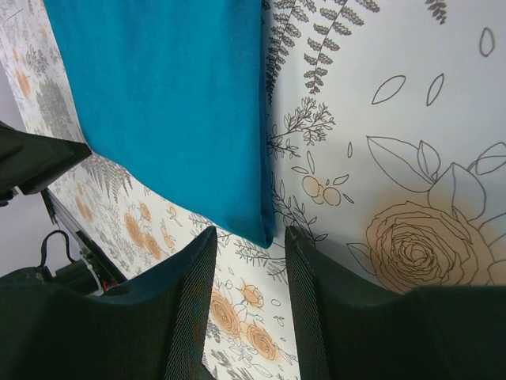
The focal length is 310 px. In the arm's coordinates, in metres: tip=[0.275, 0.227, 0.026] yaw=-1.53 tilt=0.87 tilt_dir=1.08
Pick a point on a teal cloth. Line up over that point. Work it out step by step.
Teal cloth: at (164, 73)
Going straight down, the gripper lands at: (257, 229)
Offset right in the picture ≈ -0.073 m
Offset up in the picture ≈ 0.066 m
Picture right, in the arm's axes = (cos(yaw), sin(yaw)) = (cos(-1.53), sin(-1.53)) = (0.041, -0.999)
Picture up, in the arm's axes = (-sin(yaw), cos(yaw)) = (0.999, 0.041)
Move = offset right × picture right + offset up × picture up = -0.073 × (0.041, -0.999) + 0.066 × (0.999, 0.041) = (0.063, 0.076) m
Target = tip + move = (0.275, 0.227) + (0.063, 0.076) = (0.338, 0.303) m
Length of the move = √(0.063² + 0.076²) = 0.099 m
Lined up already (within 0.02 m)? 0.099 ≥ 0.02, so no
